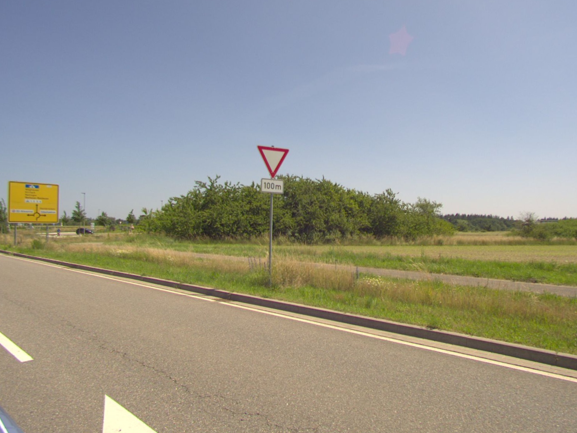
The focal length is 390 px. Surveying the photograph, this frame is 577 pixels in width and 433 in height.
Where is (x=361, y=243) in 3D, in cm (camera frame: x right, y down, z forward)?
(880, 313, 4628)

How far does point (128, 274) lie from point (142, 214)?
104 ft

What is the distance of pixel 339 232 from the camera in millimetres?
45732

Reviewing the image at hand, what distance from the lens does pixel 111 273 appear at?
42.4 ft

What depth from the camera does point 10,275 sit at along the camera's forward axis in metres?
13.2

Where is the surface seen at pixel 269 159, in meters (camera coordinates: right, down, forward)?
(-0.44, -1.31, 9.11)

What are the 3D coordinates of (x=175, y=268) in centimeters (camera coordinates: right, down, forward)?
(-400, 178, 1386)

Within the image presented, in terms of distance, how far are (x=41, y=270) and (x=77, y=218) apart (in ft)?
158

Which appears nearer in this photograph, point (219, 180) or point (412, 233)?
point (219, 180)

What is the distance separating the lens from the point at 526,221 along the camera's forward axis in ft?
188

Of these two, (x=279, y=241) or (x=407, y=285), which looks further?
(x=279, y=241)

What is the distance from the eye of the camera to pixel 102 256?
60.1 ft

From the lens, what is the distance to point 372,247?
4476cm

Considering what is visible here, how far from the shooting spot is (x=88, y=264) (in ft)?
52.8

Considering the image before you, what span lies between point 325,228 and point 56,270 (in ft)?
109

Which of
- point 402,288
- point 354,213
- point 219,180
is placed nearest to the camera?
point 402,288

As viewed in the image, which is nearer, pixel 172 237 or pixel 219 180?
pixel 172 237

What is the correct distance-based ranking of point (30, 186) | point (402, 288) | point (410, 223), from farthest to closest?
1. point (410, 223)
2. point (30, 186)
3. point (402, 288)

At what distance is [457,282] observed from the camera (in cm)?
1146

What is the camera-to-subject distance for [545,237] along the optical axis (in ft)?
174

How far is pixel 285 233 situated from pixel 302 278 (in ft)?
109

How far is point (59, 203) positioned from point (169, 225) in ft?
35.1

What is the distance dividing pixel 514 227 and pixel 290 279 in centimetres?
6051
